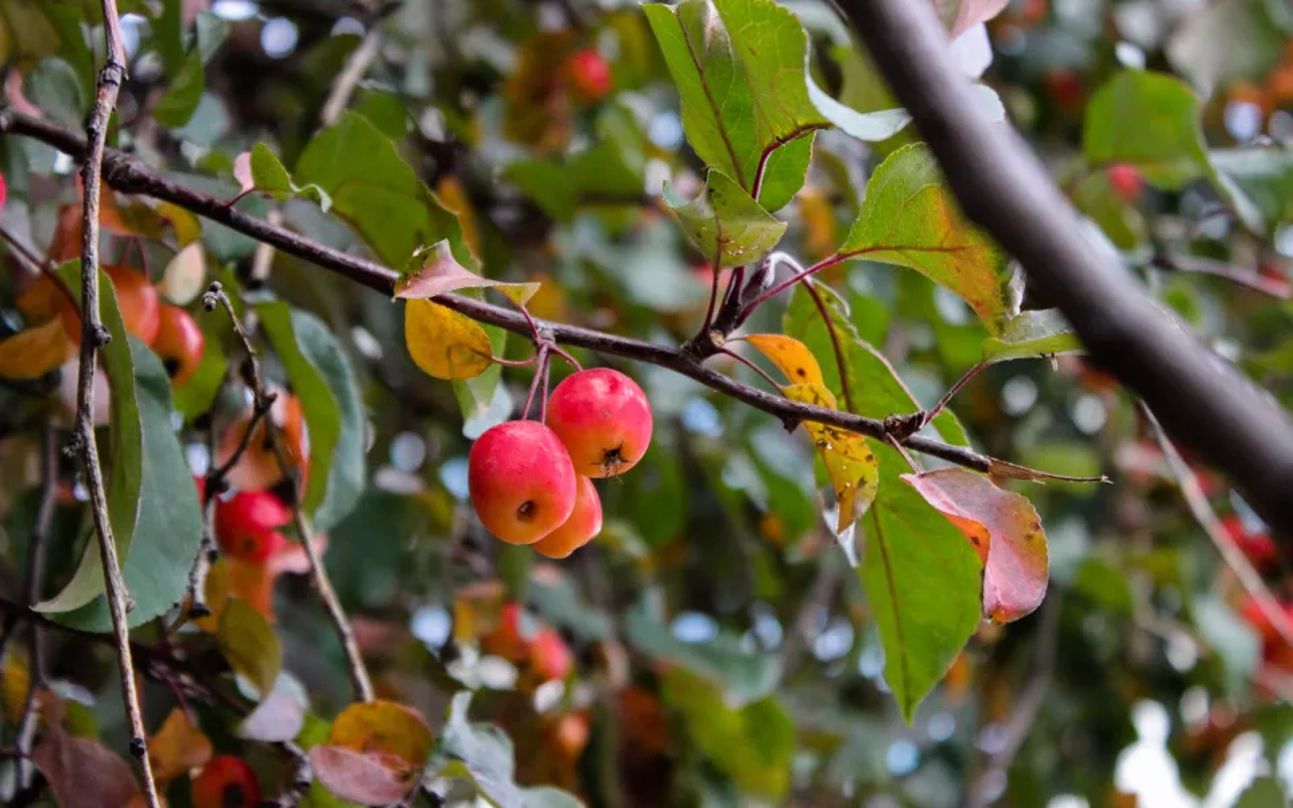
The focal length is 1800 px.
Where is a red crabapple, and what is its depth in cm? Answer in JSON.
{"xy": [521, 481], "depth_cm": 31.2}
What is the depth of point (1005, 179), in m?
0.192
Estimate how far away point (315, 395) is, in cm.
40.3
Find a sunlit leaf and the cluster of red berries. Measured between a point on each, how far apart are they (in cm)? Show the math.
Sunlit leaf: pixel (931, 236), depth ≈ 32.6 cm
Cluster of red berries: pixel (559, 462), depth ≈ 31.7 cm
Difference across the image ≈ 7.8 cm
Depth difference = 32.6 − 31.7 = 0.9 cm
Distance = √(difference across the image² + depth difference²) = √(7.8² + 0.9²) = 7.9 cm
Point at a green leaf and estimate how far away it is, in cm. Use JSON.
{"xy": [116, 451], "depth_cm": 34.3}
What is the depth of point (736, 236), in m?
0.310
